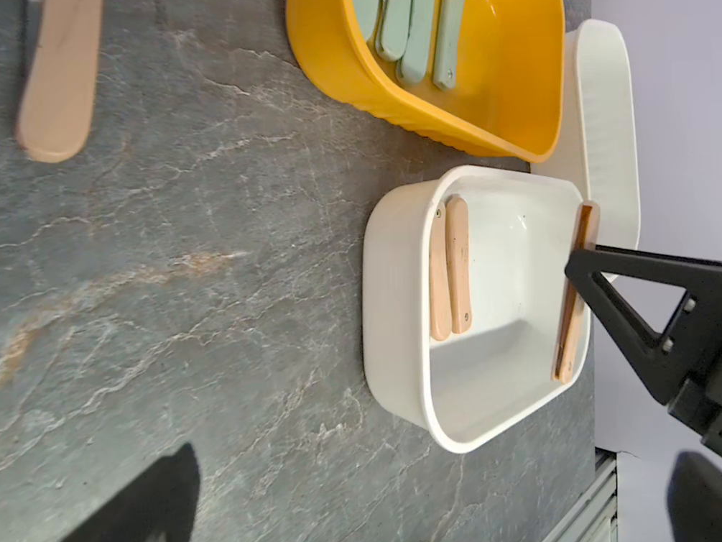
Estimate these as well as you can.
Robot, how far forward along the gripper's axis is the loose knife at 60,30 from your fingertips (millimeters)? 133
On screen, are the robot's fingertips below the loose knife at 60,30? yes
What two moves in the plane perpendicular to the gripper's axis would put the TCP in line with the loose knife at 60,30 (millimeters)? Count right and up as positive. (-138, 61)
